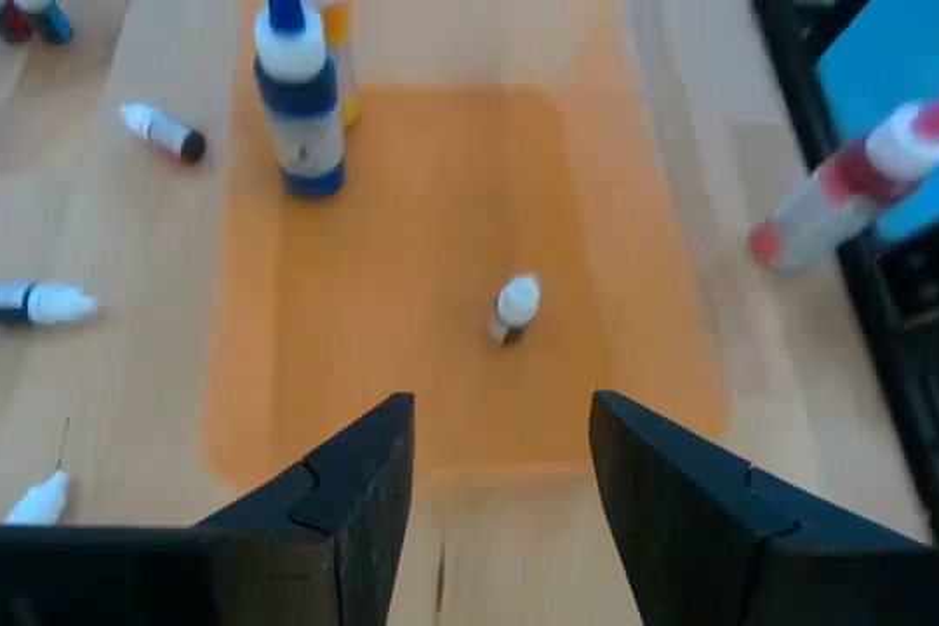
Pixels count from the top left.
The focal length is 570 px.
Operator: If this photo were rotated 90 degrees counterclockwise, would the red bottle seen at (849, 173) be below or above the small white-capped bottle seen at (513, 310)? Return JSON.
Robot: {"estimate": "above"}
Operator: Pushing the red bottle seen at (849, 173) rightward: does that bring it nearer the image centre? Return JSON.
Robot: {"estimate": "no"}
